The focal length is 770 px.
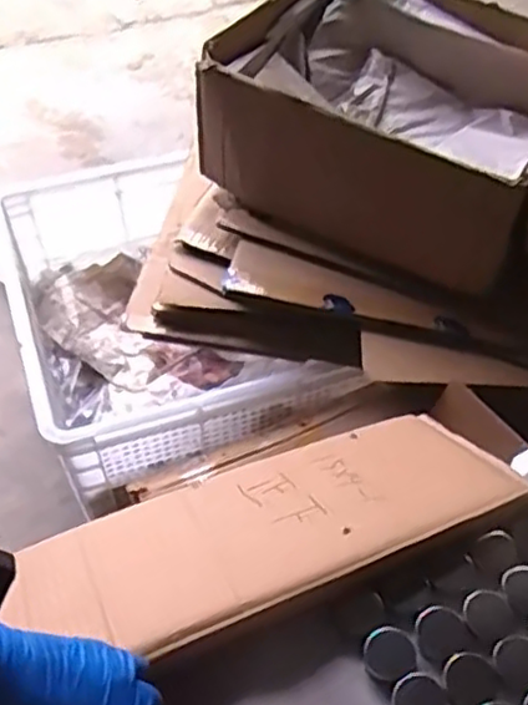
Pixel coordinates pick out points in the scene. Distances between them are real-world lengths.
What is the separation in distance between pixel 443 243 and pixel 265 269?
0.26 m

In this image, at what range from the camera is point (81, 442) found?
109.4cm

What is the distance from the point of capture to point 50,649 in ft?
1.27

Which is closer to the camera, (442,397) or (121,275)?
(442,397)

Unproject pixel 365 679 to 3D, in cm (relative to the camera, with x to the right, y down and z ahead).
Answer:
(6.5, 21.1, 47.5)

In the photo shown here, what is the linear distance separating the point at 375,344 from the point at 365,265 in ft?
0.42

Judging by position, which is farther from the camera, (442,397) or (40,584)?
(442,397)

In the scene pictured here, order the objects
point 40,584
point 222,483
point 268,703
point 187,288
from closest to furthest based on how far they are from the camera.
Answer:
1. point 268,703
2. point 40,584
3. point 222,483
4. point 187,288

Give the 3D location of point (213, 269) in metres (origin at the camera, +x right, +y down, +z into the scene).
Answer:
(-0.076, -0.125, 1.198)

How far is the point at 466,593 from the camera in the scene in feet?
1.65

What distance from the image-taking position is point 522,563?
51.6 centimetres

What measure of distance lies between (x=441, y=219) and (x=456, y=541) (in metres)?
0.62

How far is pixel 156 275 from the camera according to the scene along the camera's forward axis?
1208mm

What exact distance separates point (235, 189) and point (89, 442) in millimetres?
442

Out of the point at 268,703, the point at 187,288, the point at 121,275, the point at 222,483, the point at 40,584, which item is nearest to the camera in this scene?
the point at 268,703

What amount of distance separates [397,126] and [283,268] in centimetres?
31.8

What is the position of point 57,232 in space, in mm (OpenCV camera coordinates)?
(-377, -218, 1470)

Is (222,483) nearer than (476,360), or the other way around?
(222,483)

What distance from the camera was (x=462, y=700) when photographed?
1.508 ft

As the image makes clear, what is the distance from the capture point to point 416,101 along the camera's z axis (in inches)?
50.62

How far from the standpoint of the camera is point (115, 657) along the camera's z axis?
0.41 meters

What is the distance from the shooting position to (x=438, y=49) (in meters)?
1.26

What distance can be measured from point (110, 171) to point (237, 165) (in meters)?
0.36
